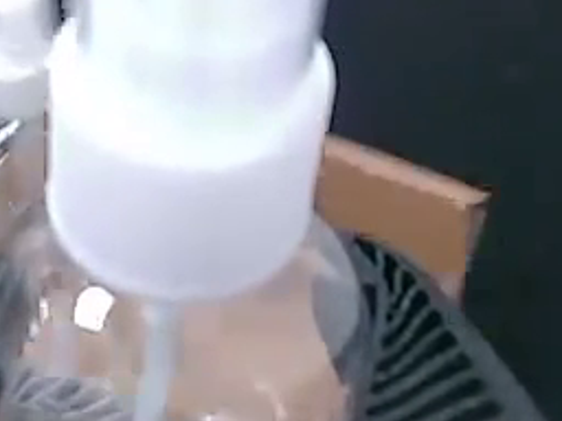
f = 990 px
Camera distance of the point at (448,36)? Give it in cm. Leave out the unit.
47.4
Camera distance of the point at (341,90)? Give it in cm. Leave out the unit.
44.1
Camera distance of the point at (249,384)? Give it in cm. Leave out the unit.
10.6
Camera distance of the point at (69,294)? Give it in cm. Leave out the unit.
10.3
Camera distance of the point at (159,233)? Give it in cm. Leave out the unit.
9.4
